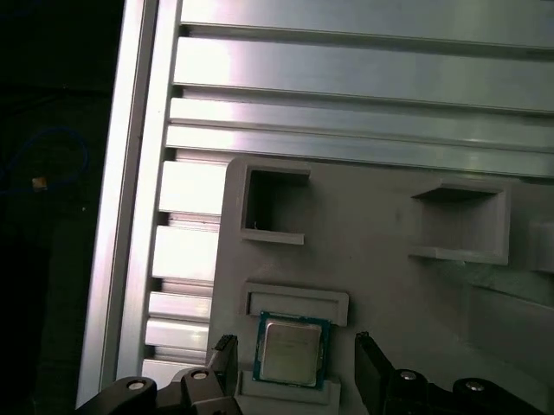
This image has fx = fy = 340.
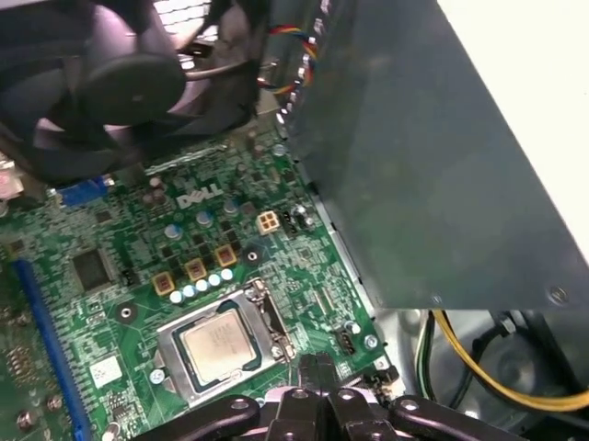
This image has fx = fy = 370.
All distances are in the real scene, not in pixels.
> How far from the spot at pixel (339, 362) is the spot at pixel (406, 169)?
4.9 inches
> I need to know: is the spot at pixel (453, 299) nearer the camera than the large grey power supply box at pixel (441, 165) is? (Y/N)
N
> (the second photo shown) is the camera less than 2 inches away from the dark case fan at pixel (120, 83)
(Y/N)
N
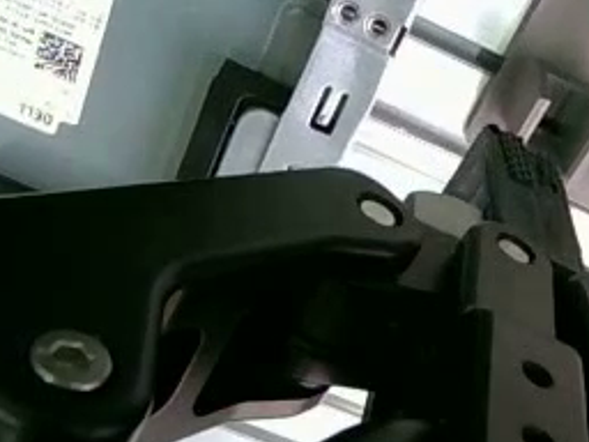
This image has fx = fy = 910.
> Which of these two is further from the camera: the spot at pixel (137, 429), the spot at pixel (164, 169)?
The spot at pixel (164, 169)
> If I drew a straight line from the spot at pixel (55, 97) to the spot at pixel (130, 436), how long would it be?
6.5 inches
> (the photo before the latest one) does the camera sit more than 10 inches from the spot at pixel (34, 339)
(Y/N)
N
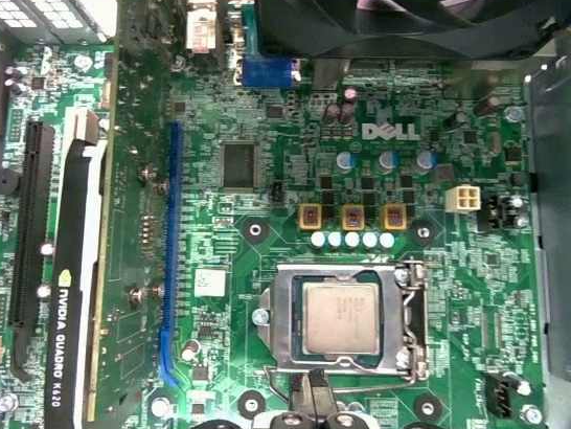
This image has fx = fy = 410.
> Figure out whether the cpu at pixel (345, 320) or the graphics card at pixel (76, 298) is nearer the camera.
The graphics card
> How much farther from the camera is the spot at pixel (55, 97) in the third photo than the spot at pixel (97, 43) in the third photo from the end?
4.8 inches
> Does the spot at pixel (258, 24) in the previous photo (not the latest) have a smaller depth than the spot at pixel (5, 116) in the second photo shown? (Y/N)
N
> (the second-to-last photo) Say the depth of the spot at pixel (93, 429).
3.0 inches
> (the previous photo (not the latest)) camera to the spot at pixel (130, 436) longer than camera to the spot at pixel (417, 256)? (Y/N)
N
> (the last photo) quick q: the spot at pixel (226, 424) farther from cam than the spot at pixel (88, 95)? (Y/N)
N
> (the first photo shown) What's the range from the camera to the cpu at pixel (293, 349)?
7.0 inches
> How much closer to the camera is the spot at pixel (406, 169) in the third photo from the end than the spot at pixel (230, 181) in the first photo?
2.2 inches
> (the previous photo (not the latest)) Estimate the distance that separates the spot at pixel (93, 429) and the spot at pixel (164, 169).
6.4 inches
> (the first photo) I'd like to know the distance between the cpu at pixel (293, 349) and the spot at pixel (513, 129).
7.2 inches
